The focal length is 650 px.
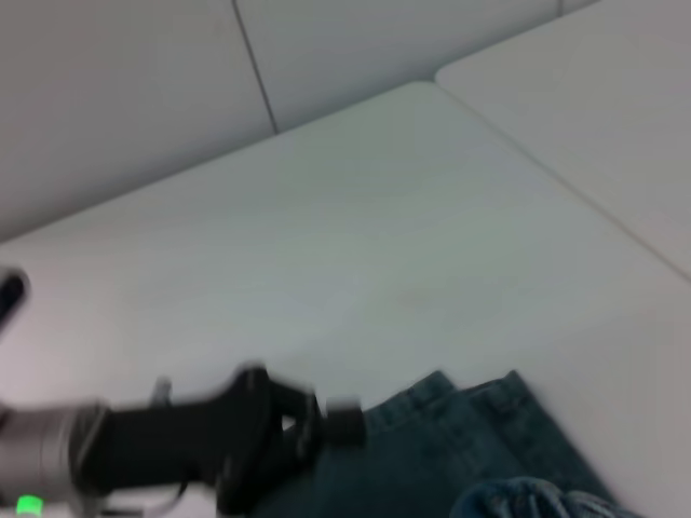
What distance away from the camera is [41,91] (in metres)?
0.65

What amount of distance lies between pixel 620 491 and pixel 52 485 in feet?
1.01

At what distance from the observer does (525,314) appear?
49.4cm

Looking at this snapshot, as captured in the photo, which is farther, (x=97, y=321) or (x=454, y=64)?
(x=454, y=64)

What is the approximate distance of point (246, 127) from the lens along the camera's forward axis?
762mm

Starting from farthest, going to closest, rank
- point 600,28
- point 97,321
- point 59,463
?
point 600,28 → point 97,321 → point 59,463

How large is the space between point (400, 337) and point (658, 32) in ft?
1.66

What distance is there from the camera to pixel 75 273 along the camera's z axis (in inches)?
25.39

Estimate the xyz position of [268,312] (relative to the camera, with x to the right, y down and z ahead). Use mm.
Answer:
(-71, 44, 553)

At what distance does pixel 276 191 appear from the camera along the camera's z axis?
678 mm

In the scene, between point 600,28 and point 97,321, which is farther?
point 600,28

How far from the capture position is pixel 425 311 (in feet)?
1.70

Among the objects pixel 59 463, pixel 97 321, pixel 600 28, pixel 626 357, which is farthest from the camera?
pixel 600 28

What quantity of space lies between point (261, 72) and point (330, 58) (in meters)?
0.08

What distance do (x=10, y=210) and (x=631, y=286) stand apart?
62.0 cm

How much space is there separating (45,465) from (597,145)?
0.53m

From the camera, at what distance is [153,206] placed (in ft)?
2.31

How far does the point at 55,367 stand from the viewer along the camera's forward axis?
55.8 cm

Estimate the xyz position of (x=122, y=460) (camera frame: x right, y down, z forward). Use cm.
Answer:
(-11.1, 9.6, 31.8)

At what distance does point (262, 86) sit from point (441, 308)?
0.37 metres

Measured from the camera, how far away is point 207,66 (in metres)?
0.70

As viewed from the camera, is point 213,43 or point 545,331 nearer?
point 545,331

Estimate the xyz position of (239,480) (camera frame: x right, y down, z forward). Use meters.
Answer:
(-0.052, 0.102, 0.304)
